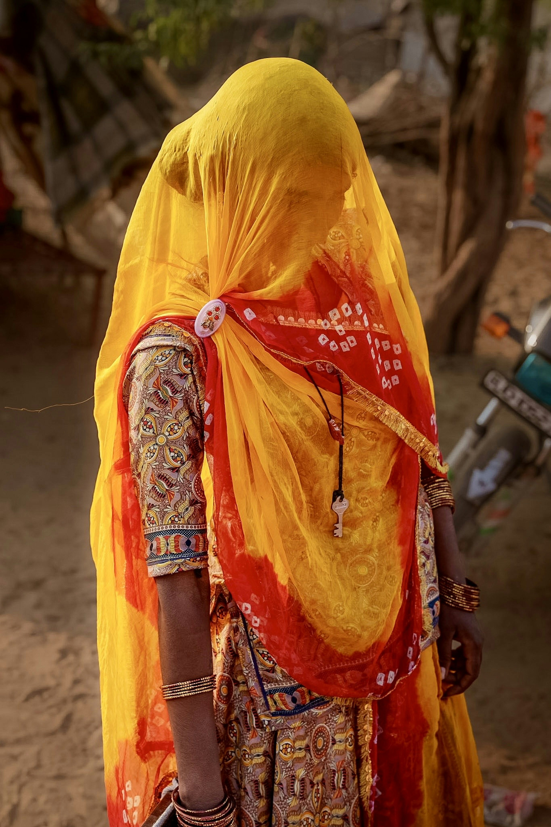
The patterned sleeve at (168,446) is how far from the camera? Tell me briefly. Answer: In camera coordinates, the patterned sleeve at (168,446) has a depth of 44.9 inches.
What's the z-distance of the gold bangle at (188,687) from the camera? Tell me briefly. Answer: From the viewpoint of this photo, the gold bangle at (188,687) is 45.9 inches away.
